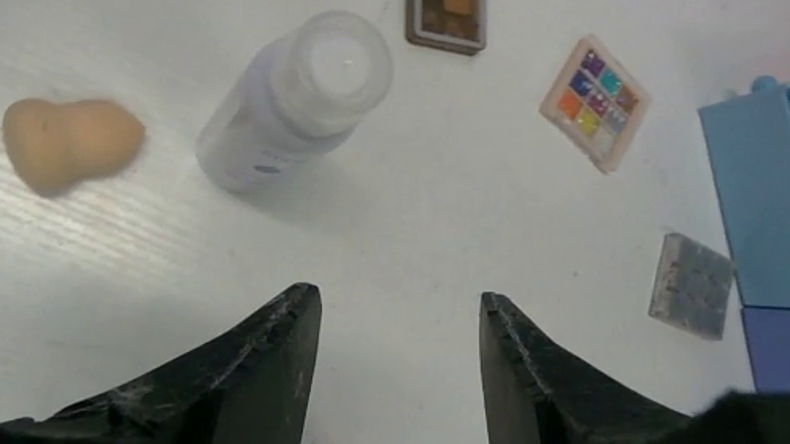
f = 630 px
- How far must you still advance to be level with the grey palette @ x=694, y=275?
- roughly 0.193 meters
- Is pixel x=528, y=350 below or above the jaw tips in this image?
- below
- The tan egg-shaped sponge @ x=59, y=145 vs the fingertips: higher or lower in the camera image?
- higher
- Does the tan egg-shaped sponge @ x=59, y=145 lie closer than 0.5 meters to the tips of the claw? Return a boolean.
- true
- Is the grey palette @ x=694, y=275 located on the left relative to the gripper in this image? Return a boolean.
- false
